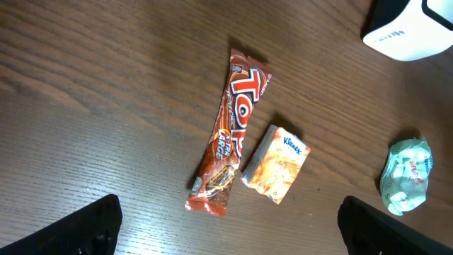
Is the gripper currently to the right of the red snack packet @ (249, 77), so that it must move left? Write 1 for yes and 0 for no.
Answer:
0
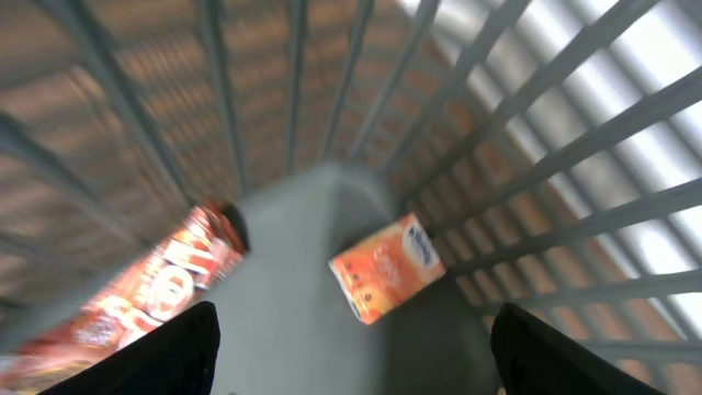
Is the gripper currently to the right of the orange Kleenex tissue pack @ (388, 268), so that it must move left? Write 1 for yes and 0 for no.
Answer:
0
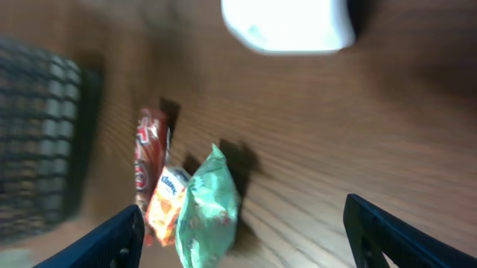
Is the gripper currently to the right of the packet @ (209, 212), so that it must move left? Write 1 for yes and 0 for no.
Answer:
1
